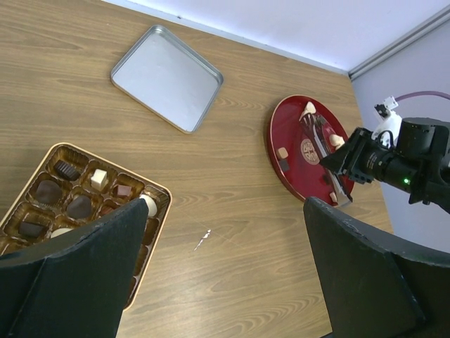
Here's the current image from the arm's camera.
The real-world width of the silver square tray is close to 19.0 centimeters.
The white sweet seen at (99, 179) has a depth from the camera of 40.0 centimeters.
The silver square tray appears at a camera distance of 55.4 centimeters.
